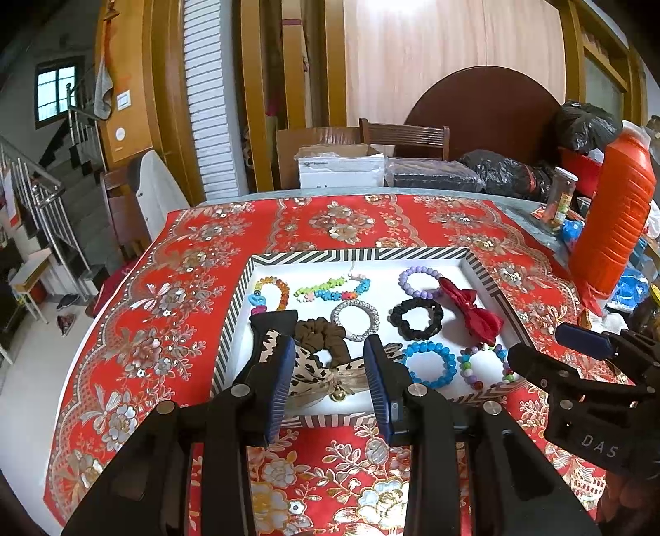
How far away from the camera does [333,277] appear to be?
357 mm

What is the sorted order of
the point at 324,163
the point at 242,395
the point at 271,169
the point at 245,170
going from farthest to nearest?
the point at 245,170
the point at 271,169
the point at 324,163
the point at 242,395

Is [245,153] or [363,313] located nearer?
[363,313]

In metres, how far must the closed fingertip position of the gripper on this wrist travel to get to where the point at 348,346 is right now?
0.15

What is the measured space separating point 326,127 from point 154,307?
92.6 centimetres

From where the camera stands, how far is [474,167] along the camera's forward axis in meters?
0.75

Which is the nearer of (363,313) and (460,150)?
(363,313)

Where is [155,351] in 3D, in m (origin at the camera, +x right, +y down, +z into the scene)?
(-0.224, 0.096, 0.260)

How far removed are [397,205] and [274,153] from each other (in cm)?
75.7

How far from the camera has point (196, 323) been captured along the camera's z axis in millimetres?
299

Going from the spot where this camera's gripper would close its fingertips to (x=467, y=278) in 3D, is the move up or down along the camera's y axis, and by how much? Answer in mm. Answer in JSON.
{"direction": "up", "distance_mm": 33}

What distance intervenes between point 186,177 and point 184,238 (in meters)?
0.75

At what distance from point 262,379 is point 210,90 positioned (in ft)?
3.95

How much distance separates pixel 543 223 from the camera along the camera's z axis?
50.8 centimetres

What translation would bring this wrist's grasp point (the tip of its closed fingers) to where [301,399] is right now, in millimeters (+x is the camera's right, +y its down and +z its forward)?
(-24, 69, 66)

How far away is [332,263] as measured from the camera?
0.36 m

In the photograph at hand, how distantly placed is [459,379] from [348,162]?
25.07 inches

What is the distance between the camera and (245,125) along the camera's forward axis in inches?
41.03

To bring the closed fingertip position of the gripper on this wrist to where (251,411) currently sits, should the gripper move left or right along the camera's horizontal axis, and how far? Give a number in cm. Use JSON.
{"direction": "left", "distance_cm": 2.5}

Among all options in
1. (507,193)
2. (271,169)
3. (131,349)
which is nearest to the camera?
(131,349)

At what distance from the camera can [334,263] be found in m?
0.36

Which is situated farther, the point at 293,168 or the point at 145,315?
the point at 293,168

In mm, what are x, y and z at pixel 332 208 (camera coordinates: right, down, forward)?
(5, -154, 553)

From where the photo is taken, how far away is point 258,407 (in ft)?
0.23

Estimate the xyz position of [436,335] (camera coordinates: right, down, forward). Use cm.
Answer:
(12.4, 6.8, 27.4)

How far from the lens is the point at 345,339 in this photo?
27.7cm

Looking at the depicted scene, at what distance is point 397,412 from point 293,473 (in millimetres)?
165
